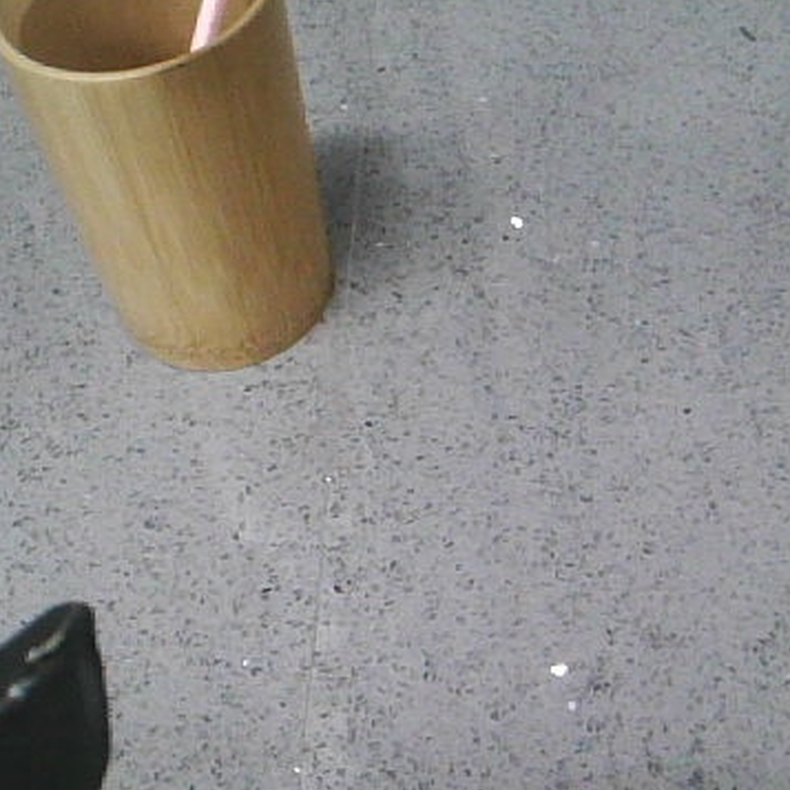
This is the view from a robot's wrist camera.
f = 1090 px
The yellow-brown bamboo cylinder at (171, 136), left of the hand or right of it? Left
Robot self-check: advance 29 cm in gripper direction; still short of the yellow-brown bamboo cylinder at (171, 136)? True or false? False
